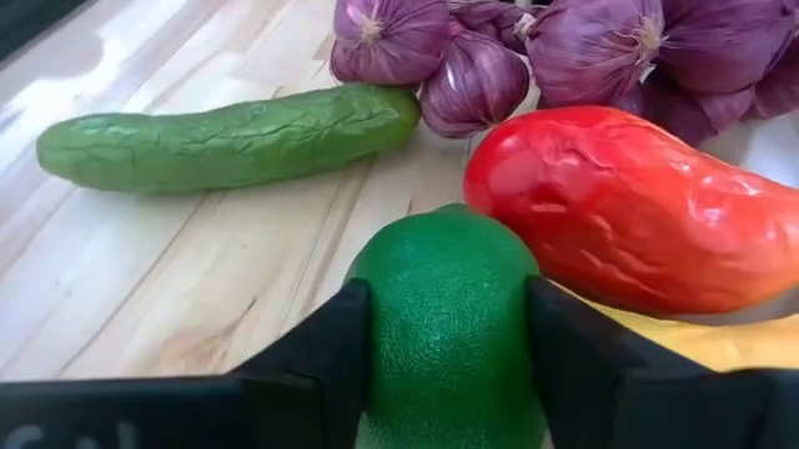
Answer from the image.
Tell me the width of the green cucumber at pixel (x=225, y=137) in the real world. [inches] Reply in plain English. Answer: A gripper closing on the green cucumber at pixel (x=225, y=137) needs an opening of about 1.4 in.
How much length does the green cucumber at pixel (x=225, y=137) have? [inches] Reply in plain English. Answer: At its longest, the green cucumber at pixel (x=225, y=137) measures roughly 6.4 in.
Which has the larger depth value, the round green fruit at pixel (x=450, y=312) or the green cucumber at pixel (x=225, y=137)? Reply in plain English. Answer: Given the round green fruit at pixel (x=450, y=312) and the green cucumber at pixel (x=225, y=137), the farther one from the lens is the green cucumber.
